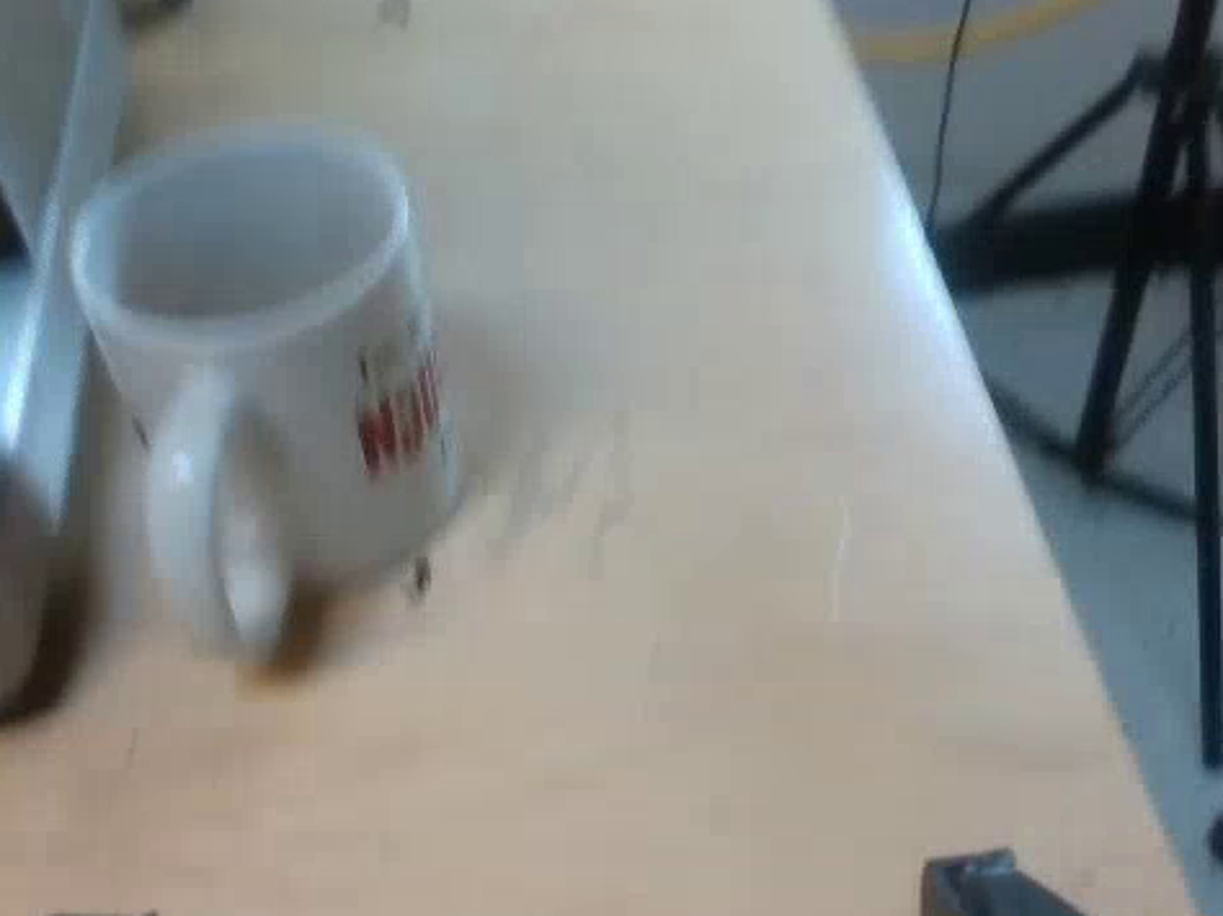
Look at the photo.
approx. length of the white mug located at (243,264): 12 cm
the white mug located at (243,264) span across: 7 cm
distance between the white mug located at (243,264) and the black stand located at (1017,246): 140 cm
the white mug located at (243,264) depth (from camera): 43 cm
